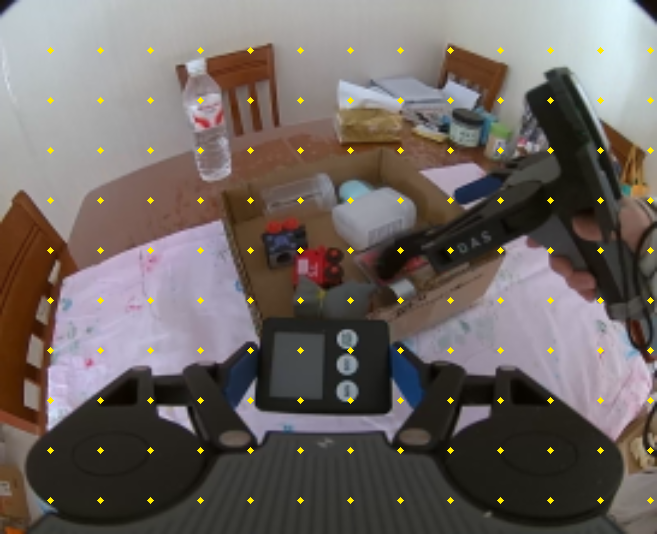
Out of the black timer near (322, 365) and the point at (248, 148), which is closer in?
black timer near (322, 365)
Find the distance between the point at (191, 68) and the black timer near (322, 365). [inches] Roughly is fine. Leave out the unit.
19
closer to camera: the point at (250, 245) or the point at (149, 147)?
point at (250, 245)
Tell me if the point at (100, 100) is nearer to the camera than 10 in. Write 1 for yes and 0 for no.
0
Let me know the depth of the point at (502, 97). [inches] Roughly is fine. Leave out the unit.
41
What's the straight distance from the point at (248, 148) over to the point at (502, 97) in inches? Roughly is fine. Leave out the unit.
47
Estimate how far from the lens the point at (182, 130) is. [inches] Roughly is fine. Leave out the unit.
43
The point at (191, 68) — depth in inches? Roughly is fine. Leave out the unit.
14
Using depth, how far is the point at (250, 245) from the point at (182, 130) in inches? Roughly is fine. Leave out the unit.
41
